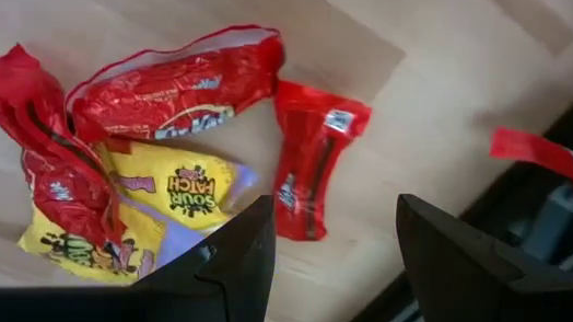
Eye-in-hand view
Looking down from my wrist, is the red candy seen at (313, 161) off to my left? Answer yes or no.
yes

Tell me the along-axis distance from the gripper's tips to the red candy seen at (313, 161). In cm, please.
about 3.6 cm

